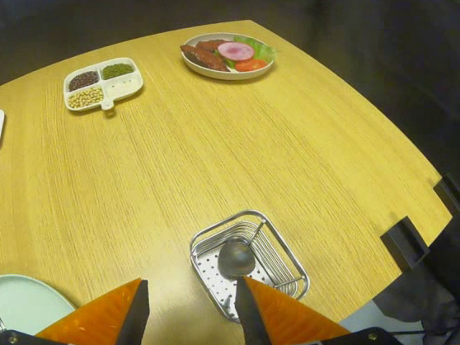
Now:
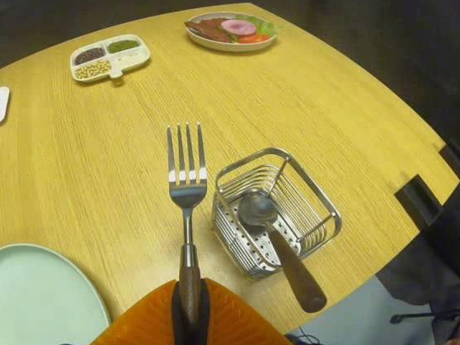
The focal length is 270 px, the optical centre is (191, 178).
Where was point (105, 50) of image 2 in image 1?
[99, 75]
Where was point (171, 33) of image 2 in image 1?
[166, 57]
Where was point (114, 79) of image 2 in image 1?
[105, 110]
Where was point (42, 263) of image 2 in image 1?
[35, 296]
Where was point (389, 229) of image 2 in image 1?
[370, 273]
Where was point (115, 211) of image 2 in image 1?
[102, 250]
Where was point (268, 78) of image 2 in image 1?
[261, 111]
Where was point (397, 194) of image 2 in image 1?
[383, 237]
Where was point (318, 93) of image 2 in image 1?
[312, 127]
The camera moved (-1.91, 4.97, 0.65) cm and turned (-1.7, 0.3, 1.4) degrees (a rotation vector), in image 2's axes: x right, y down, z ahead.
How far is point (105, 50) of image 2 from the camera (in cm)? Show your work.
Same point in image 1: (99, 75)
Lens distortion: too large to triangulate
Estimated depth: about 46.6 cm
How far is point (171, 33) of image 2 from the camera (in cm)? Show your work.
Same point in image 1: (166, 57)
Lens distortion: too large to triangulate
Estimated depth: about 51.6 cm
